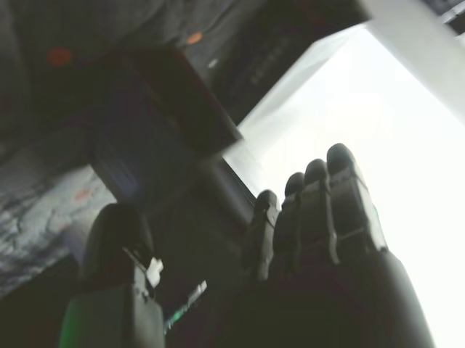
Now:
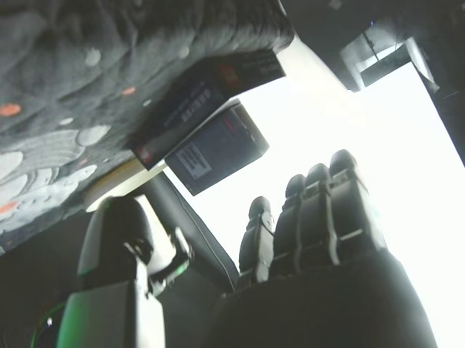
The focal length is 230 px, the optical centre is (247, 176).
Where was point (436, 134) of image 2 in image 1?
out of view
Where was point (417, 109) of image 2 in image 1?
out of view
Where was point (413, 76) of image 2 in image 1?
out of view
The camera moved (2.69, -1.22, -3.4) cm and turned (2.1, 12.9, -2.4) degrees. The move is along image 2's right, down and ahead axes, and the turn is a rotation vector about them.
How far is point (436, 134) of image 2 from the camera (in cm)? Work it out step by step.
Match in image 1: out of view, so can't triangulate
Estimated depth ≈ 31.5 cm
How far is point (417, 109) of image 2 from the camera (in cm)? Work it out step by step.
Match in image 1: out of view, so can't triangulate
Estimated depth ≈ 30.9 cm
